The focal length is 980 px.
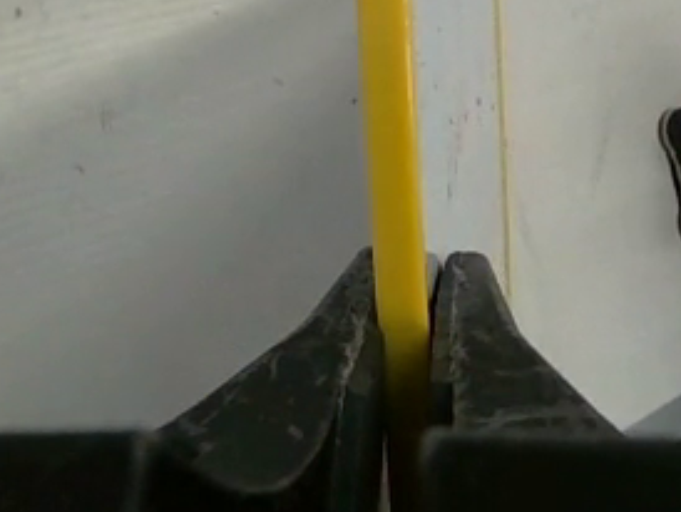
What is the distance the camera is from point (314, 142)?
38.3 centimetres

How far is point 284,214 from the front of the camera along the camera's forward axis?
37.7 centimetres

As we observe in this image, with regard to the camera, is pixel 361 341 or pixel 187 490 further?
pixel 361 341

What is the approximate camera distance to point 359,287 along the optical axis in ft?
0.41

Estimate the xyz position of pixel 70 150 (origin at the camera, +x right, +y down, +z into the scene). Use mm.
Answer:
(-90, -36, 341)

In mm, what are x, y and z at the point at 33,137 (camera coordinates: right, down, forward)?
(-101, -40, 335)

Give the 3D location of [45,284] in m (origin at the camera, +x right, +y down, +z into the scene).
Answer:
(-0.096, 0.009, 0.339)

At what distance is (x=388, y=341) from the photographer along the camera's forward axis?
11.2cm

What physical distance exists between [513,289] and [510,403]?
34.5cm

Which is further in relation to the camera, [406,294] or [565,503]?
[406,294]

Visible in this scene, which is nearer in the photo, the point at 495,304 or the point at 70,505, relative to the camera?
the point at 70,505

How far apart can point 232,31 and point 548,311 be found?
18.7 centimetres

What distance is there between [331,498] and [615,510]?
43 mm

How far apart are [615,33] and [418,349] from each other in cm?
38.4

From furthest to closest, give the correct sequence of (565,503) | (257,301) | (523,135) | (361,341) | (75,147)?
(523,135)
(257,301)
(75,147)
(361,341)
(565,503)

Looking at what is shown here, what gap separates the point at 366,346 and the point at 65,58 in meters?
0.27

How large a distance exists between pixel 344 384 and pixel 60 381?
26.5 centimetres

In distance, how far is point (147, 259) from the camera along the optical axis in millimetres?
354

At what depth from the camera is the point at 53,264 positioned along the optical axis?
0.34 m

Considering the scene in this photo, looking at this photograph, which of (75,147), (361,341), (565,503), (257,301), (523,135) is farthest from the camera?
(523,135)

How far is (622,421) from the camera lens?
0.46m

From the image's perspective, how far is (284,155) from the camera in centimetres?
37.7

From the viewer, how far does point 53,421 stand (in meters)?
0.34
